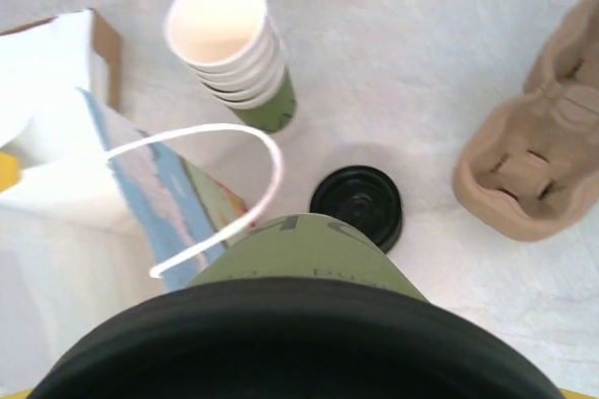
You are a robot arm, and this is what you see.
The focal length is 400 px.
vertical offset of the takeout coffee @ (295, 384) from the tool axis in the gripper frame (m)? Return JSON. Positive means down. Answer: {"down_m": -0.032}
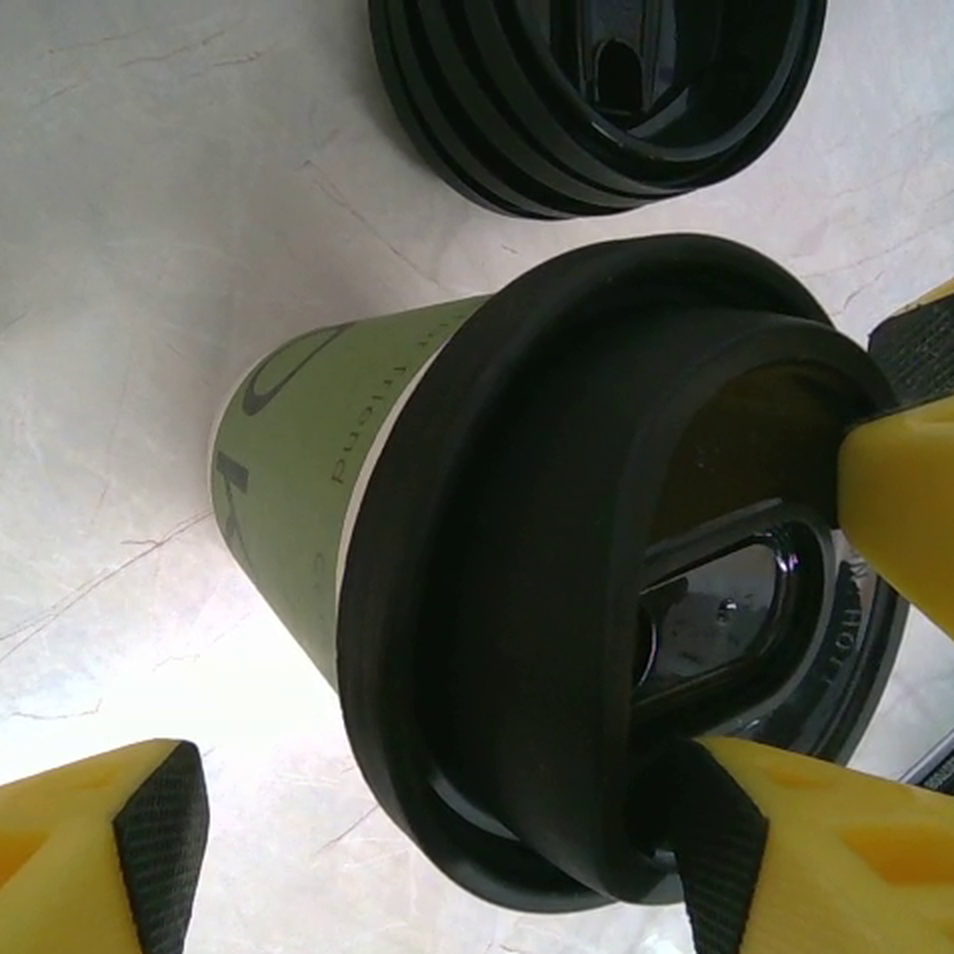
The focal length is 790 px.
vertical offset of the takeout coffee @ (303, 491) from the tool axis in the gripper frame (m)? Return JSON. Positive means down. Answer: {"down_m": -0.024}
